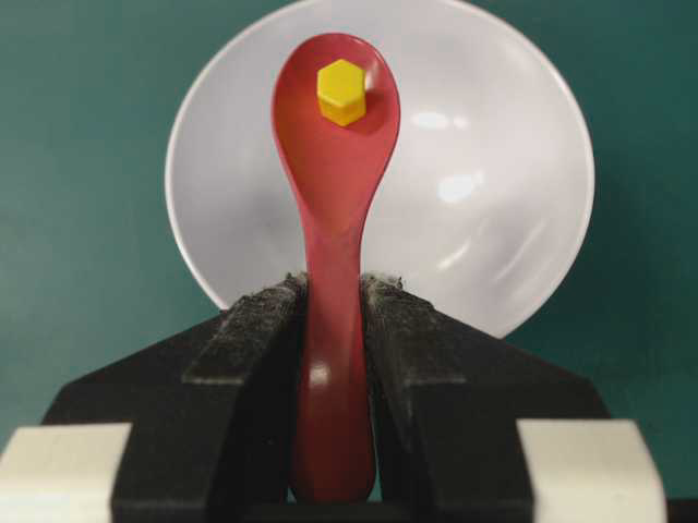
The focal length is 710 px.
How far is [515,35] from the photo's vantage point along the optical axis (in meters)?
0.28

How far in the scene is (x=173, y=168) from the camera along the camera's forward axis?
262 mm

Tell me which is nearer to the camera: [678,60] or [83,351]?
[83,351]

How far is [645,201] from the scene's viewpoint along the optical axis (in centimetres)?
32.6

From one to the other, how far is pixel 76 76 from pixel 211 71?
0.12 m

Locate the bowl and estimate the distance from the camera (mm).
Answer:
[502, 163], 301 mm

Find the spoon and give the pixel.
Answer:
(333, 208)

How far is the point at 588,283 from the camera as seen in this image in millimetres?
312

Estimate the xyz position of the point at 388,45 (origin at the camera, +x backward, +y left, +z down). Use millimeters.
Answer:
(-306, -19, -98)

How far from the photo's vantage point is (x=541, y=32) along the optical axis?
14.31 inches

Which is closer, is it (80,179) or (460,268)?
(460,268)

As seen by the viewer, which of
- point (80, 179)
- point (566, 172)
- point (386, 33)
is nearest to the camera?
point (566, 172)

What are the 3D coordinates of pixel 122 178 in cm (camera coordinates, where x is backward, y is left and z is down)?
(-33.8, 10.6, -4.5)

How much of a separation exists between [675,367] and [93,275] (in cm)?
25.6

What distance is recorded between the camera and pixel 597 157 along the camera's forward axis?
33.5cm

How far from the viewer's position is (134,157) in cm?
34.2

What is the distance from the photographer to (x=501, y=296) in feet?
0.89

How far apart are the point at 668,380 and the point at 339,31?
0.20m

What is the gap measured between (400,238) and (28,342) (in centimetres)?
16.9

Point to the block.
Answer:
[340,92]
